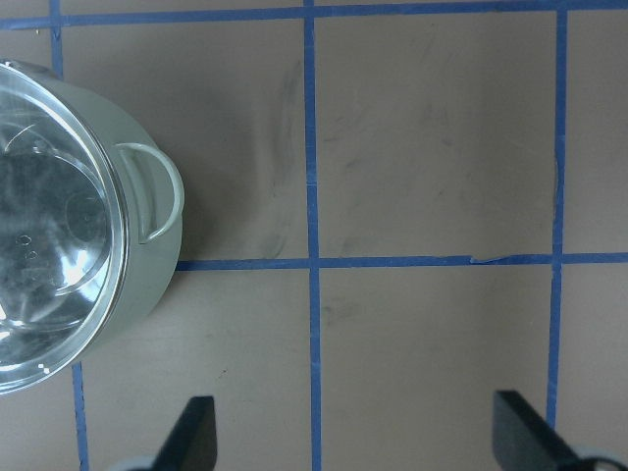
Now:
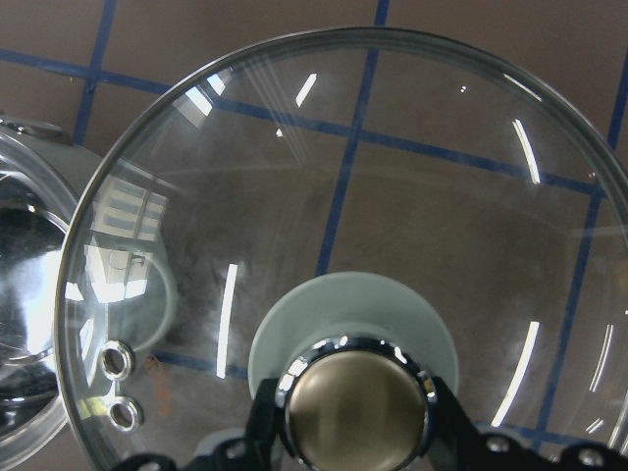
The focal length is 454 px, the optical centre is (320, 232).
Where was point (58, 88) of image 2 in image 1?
[29, 43]
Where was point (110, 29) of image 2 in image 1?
out of view
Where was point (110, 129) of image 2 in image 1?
[83, 68]
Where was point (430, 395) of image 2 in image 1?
moved
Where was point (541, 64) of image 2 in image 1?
out of view
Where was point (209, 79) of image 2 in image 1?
out of view
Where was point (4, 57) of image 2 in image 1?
out of view
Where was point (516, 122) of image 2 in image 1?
out of view
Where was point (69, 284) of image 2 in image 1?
moved
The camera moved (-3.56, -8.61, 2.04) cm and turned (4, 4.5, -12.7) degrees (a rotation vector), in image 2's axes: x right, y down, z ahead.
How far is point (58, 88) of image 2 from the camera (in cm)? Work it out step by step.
Same point in image 1: (29, 43)
Lens distortion: small
Corrected for the turn = (29, 43) rotated by (-4, -4.5, 12.7) degrees = (34, 7)
Parallax in y = 7 - 88 = -81 px
Pixels from centre = 7 - 232 = -225 px
Depth = (focal length × move down - pixels from centre × move ahead) / parallax = (454 × (-8.61) - (-225) × 2.04) / (-81) = (-3908.94 - (-459)) / (-81) = -3449.94 / (-81) = 42.6 cm
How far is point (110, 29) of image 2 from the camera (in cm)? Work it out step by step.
Same point in image 1: out of view, so can't triangulate
Depth ≈ 41.6 cm
